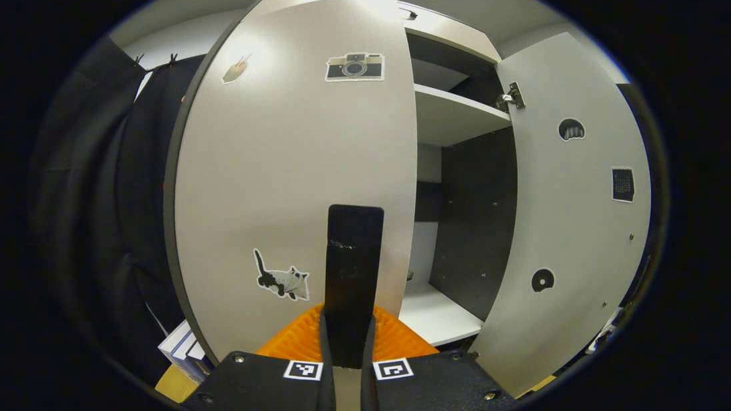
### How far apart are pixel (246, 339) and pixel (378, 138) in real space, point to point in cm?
26.0 cm

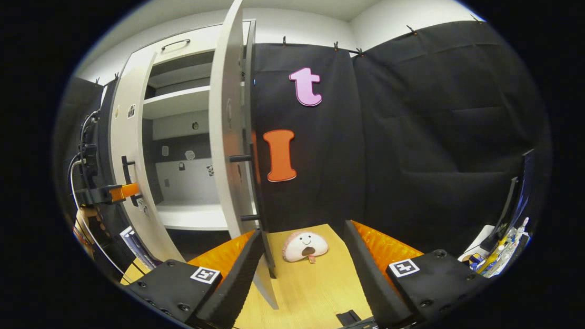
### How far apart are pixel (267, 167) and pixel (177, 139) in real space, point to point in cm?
32.5 cm

